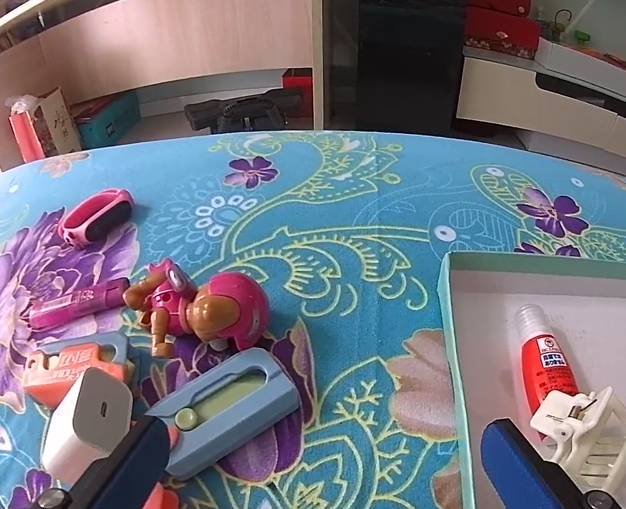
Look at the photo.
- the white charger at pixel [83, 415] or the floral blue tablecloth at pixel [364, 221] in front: the white charger
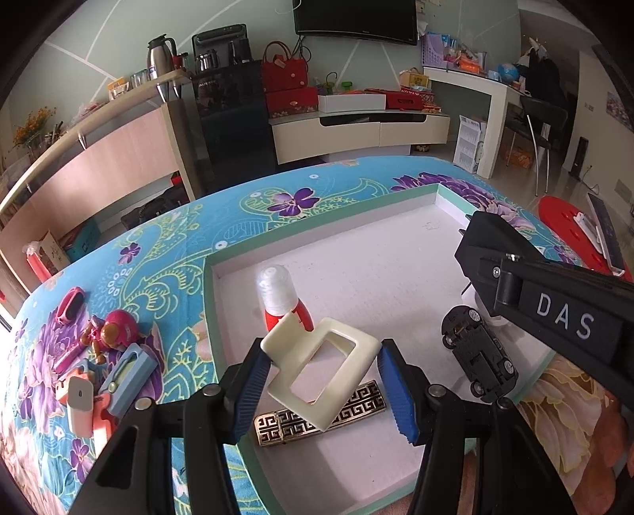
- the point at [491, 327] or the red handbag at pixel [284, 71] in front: the point at [491, 327]
